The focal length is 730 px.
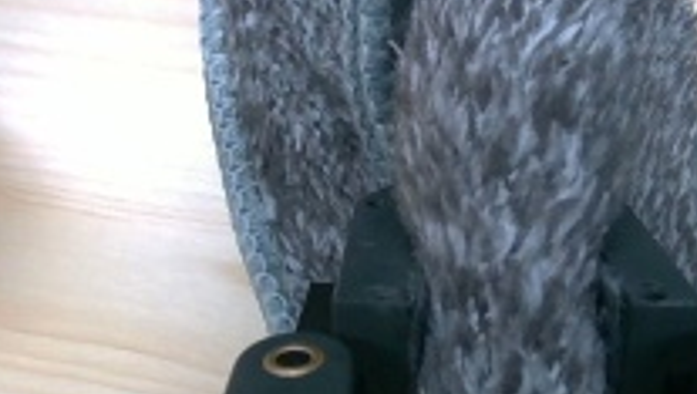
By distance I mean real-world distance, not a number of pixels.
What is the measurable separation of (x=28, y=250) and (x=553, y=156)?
13.8 centimetres

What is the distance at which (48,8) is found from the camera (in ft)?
0.662

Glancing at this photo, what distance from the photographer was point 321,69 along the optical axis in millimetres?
90

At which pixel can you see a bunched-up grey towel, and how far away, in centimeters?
(503, 129), 7.3 centimeters

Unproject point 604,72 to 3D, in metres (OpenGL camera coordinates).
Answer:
(0.027, 0.013, -0.074)

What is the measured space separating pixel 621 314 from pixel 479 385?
16 mm

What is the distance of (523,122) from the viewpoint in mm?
73

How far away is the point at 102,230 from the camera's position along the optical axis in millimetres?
175

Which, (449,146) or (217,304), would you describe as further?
(217,304)

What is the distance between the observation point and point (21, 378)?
16.2cm

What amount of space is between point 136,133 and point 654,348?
0.146 m

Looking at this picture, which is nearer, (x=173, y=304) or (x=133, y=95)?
(x=173, y=304)

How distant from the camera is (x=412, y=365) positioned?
7.3 cm

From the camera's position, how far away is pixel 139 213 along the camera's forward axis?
0.177 meters

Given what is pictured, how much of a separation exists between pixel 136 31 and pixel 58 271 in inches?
2.62

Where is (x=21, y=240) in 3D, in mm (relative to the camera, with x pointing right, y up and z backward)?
(-74, -10, -174)

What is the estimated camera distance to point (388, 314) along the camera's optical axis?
72 millimetres
